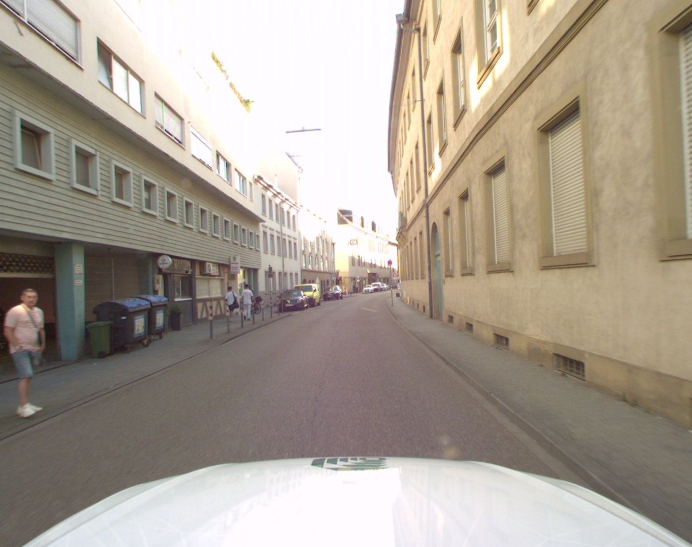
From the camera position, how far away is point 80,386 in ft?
26.1

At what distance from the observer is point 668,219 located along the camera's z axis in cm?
460

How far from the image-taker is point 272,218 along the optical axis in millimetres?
38859

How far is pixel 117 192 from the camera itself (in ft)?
45.7

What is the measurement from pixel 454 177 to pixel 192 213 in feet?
38.6

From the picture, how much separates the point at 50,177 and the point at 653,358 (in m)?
11.9

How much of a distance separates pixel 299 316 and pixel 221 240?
572 cm

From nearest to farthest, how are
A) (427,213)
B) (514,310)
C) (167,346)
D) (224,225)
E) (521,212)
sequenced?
(521,212) → (514,310) → (167,346) → (427,213) → (224,225)

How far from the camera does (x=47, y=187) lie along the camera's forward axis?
10.5 m

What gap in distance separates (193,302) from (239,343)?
819 centimetres

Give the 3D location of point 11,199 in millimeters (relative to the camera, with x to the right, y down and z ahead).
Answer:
(-6871, -1486, 9377)

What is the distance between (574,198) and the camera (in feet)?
22.2

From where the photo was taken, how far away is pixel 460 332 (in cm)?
1286

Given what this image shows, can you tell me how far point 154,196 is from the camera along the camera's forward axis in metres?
16.2

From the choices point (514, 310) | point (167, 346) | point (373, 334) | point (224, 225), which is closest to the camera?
point (514, 310)

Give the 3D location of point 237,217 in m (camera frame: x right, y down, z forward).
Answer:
(-6.58, -3.31, 27.68)

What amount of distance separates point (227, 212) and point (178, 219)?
7308mm

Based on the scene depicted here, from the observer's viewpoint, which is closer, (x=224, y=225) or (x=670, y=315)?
(x=670, y=315)

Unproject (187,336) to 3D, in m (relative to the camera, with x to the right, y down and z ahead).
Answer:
(-5.20, 2.07, 14.95)

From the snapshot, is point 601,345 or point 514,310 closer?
point 601,345

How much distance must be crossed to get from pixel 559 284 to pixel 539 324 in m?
1.00

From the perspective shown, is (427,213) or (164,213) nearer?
(164,213)

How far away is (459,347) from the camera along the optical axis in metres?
10.1
